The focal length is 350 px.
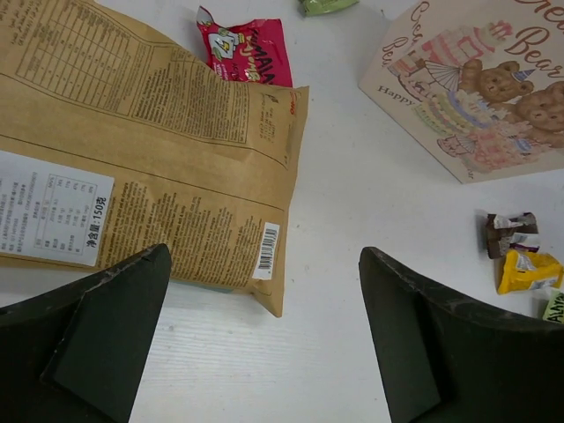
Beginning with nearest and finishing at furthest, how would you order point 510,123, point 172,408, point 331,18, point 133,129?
1. point 133,129
2. point 172,408
3. point 510,123
4. point 331,18

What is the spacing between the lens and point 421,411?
86mm

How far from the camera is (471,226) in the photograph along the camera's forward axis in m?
0.47

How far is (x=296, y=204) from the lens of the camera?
0.36 m

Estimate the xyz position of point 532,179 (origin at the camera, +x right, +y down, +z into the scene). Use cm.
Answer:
(40.8, -5.6, 54.2)

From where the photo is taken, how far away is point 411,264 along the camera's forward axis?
42.3 cm

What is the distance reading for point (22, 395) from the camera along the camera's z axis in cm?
6.8

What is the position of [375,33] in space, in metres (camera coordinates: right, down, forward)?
(0.123, -0.222, 0.420)

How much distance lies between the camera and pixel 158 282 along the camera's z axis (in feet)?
0.45

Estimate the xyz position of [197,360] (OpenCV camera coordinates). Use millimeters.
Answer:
(-69, 131, 308)

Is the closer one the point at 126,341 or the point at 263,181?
the point at 126,341

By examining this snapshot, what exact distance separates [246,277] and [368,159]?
22.3 cm

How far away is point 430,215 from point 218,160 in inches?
12.33

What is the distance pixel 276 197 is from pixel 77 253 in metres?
0.14

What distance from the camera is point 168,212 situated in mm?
233

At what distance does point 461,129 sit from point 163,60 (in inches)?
12.58

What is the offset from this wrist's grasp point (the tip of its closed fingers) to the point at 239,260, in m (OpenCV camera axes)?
(-0.021, 0.017, 0.107)

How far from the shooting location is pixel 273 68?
353 millimetres

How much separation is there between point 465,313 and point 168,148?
0.670 feet

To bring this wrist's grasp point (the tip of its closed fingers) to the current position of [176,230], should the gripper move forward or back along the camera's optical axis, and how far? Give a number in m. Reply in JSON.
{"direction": "forward", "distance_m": 0.087}

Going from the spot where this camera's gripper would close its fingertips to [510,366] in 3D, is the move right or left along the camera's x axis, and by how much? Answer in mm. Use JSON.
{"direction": "right", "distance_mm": 42}

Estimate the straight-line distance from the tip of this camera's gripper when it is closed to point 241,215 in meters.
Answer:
0.10

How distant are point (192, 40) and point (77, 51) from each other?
4.81 inches

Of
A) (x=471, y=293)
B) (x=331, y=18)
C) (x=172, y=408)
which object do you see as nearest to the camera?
(x=172, y=408)

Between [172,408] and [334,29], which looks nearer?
[172,408]

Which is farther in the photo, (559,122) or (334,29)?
(334,29)

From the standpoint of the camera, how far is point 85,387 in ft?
0.28
